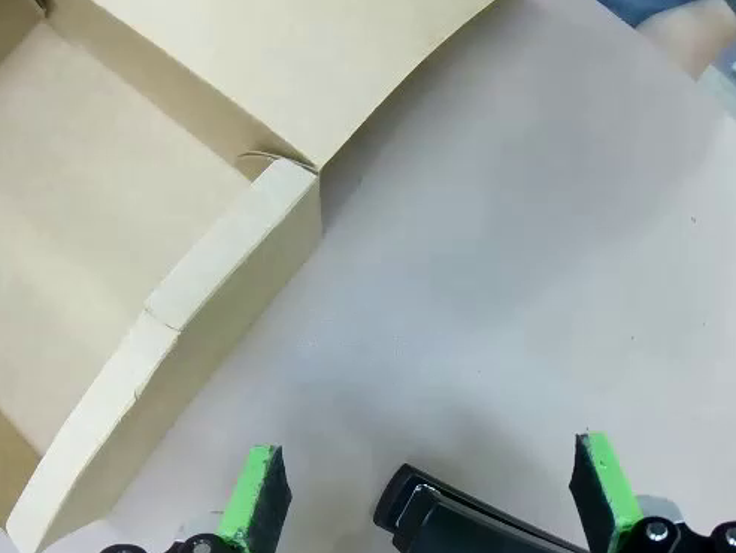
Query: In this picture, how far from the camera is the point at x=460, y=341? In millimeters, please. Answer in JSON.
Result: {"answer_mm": 263}
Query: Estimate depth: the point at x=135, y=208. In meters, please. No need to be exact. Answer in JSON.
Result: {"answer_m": 0.27}
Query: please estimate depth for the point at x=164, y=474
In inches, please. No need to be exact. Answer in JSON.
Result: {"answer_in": 10}
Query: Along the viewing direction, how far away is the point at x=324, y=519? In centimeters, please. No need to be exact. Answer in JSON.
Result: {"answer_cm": 24}
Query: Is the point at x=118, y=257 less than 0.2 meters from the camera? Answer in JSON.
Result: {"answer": false}
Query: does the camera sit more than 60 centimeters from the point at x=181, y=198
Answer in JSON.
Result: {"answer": false}
